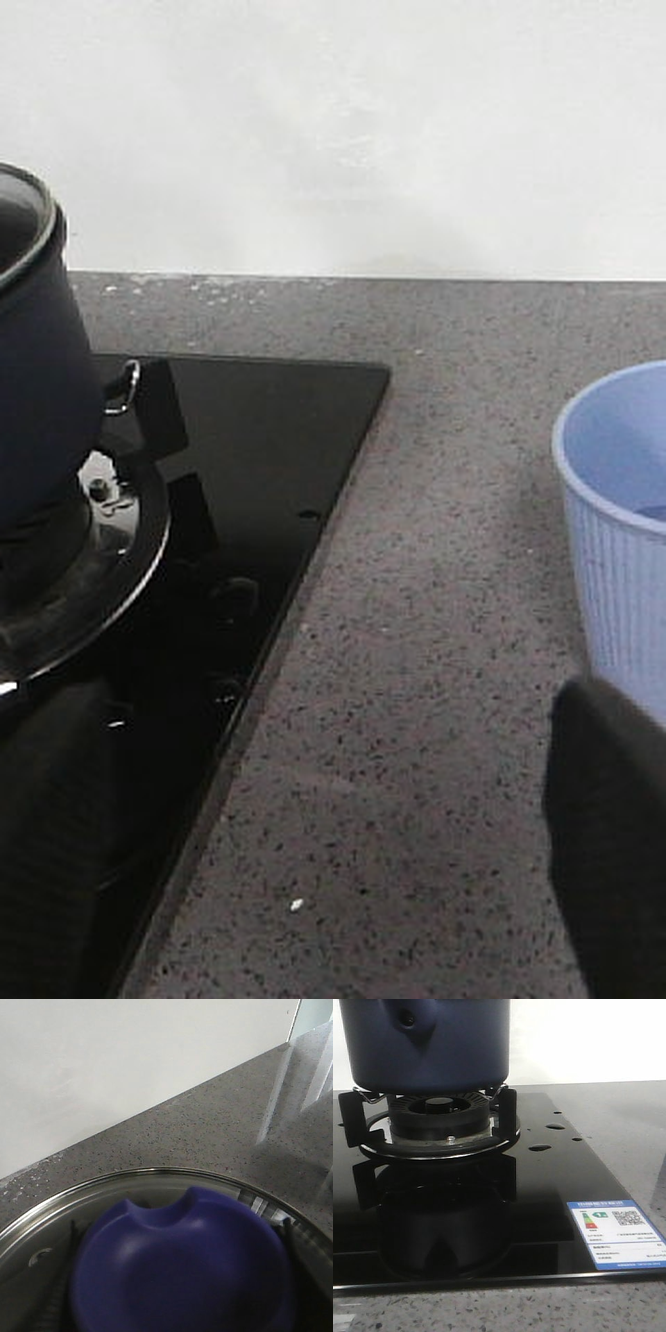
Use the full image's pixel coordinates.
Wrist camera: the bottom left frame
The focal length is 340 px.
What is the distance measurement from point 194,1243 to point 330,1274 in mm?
35

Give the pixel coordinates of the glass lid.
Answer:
(136, 1190)

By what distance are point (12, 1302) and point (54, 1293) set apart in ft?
0.03

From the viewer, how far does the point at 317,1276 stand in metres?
0.08

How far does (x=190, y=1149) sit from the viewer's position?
0.43m

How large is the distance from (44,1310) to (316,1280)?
0.06 m

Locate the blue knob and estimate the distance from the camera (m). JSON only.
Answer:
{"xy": [184, 1265], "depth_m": 0.095}

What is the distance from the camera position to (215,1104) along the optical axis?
49.7 cm

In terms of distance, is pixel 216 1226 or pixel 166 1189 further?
pixel 166 1189

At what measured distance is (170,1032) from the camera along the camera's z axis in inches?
17.00

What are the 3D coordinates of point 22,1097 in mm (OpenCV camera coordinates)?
(-140, -67, 340)

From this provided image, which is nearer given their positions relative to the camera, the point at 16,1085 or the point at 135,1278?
the point at 135,1278

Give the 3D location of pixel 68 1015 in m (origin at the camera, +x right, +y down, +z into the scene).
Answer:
(-0.093, -0.143, 0.326)

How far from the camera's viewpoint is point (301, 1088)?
1.761 feet

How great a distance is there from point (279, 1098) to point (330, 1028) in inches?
13.58

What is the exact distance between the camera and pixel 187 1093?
513 millimetres

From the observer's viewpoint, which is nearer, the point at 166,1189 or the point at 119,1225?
the point at 119,1225

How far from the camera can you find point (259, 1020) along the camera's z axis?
56.4 centimetres

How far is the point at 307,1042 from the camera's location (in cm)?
66.3
